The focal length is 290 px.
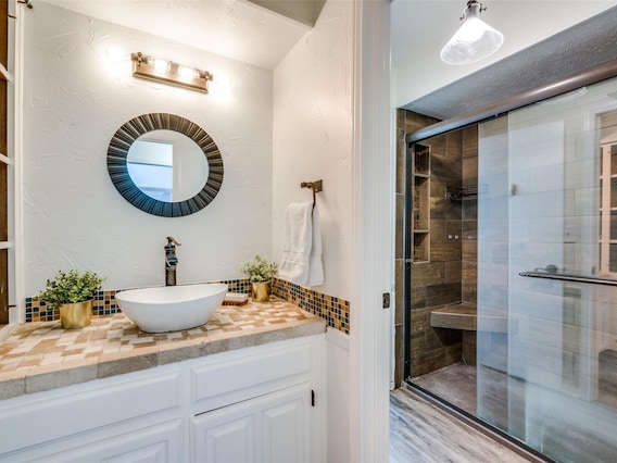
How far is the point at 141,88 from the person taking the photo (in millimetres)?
1419

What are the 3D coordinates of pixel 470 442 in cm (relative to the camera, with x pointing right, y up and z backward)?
(94, -123, -172)

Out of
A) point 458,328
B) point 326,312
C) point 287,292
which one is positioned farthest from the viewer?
point 458,328

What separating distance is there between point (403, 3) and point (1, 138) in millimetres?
1983

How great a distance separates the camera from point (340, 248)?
1250 mm

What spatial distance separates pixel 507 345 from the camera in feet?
7.25

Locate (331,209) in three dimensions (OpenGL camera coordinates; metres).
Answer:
(0.10, 0.10, -1.30)

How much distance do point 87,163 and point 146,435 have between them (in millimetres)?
1189

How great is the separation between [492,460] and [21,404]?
6.91 feet

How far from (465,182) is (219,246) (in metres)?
2.21

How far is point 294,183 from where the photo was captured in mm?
1570

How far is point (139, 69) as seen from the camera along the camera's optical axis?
1387 mm

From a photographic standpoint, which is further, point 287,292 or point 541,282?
point 541,282

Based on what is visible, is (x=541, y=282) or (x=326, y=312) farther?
(x=541, y=282)

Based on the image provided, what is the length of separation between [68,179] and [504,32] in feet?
7.90

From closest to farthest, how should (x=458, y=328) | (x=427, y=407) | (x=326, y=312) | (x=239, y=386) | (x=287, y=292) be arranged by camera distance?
(x=239, y=386) < (x=326, y=312) < (x=287, y=292) < (x=427, y=407) < (x=458, y=328)

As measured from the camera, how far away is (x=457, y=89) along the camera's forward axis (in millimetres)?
2028

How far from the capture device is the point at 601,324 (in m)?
1.86

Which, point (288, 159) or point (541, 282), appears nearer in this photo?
point (288, 159)

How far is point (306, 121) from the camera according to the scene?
1473 mm

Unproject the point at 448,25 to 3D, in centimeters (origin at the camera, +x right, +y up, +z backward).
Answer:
(81, 121, -172)

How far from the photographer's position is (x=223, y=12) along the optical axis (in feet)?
4.30

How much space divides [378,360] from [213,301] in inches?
27.6
